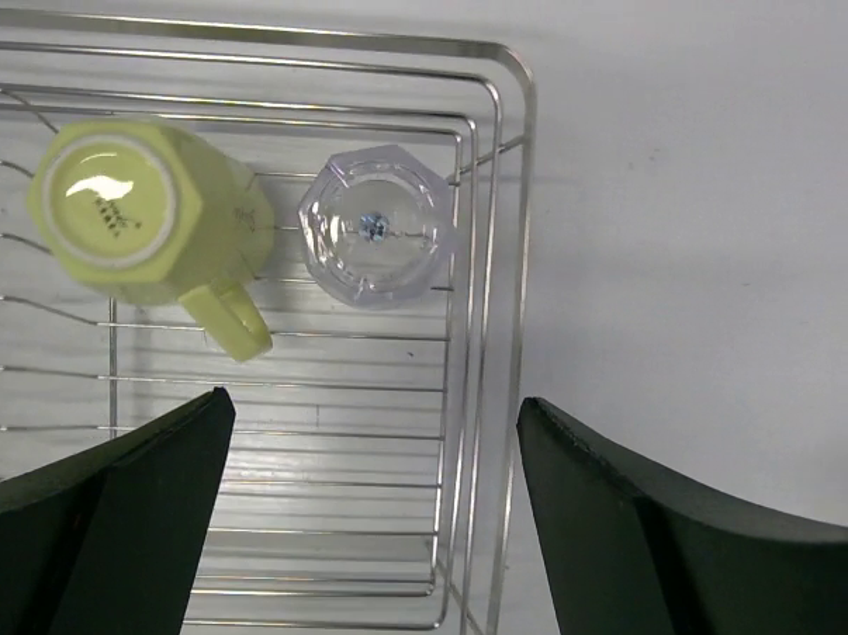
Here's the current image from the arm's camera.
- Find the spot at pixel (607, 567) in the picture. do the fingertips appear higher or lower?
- Higher.
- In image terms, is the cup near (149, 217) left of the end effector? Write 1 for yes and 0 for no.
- 1
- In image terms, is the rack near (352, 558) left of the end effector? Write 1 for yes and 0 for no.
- 1
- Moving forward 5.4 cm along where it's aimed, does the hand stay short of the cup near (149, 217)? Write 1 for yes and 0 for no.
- 1
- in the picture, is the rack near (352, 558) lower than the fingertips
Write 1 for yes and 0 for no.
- 1.
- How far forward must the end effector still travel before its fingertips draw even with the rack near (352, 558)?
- Roughly 0.037 m.
